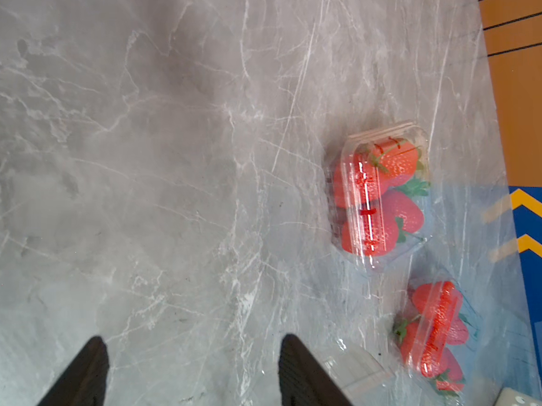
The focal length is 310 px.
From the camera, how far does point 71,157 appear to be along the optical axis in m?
0.139

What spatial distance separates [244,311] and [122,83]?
16.2cm

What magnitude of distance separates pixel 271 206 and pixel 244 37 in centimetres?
11.3

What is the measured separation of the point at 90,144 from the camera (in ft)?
0.473

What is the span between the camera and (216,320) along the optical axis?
21.1 centimetres

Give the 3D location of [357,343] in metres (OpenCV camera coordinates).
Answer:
(0.074, 0.121, 0.327)

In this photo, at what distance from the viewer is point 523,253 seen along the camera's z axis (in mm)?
648

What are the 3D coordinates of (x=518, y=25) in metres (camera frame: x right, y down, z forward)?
(0.314, -0.222, 0.482)

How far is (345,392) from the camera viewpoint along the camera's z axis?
0.321 metres

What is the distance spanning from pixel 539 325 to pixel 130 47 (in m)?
0.821

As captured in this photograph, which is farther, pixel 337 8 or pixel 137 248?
pixel 337 8

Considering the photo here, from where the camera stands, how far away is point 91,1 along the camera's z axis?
137mm

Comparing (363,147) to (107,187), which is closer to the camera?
(107,187)

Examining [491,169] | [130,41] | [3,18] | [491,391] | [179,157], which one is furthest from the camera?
[491,391]

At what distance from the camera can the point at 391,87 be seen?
337 millimetres

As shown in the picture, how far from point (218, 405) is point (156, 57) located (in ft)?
0.706

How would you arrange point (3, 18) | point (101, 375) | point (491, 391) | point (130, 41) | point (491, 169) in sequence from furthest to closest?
point (491, 391)
point (491, 169)
point (130, 41)
point (3, 18)
point (101, 375)

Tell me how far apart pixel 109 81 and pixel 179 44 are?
5.0 centimetres

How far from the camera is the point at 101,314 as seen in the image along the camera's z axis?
0.515 feet

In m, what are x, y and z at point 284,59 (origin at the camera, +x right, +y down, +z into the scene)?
(0.009, -0.100, 0.235)

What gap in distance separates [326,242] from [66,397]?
23.9cm

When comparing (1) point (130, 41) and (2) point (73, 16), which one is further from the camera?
(1) point (130, 41)

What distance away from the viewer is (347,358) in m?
0.319
